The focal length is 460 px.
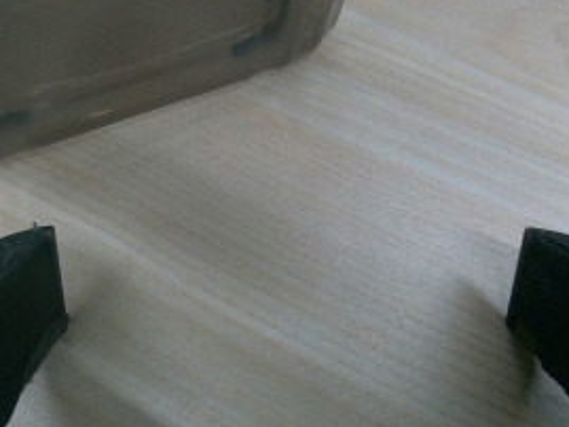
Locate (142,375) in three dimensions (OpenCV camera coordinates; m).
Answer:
(-0.029, 0.033, 0.091)

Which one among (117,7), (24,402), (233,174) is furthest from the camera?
(117,7)

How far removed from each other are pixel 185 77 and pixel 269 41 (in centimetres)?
2.7

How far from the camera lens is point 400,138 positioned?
122 mm

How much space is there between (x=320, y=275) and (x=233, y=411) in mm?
34

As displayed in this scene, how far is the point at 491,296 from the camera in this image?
0.105 meters

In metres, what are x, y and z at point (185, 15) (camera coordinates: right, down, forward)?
(-0.030, -0.059, 0.136)

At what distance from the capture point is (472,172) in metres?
0.119

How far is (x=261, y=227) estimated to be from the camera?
4.25 inches

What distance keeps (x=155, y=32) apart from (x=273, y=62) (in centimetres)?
3.6

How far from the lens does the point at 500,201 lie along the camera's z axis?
116 mm

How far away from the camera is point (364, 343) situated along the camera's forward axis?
9.8 centimetres

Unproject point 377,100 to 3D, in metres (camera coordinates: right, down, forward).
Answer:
(0.025, -0.031, 0.127)

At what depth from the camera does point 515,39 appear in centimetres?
14.1

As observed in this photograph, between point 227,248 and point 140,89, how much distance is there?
0.171 feet

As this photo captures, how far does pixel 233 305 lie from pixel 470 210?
2.40 inches

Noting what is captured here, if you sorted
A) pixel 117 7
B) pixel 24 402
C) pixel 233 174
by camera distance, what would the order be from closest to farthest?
1. pixel 24 402
2. pixel 233 174
3. pixel 117 7

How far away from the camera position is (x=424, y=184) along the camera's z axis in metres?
0.116

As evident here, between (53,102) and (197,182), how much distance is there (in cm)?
4.7

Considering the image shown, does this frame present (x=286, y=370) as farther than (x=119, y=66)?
No

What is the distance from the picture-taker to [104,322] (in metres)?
0.095

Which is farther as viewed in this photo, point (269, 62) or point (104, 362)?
point (269, 62)

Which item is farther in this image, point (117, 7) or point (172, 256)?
point (117, 7)
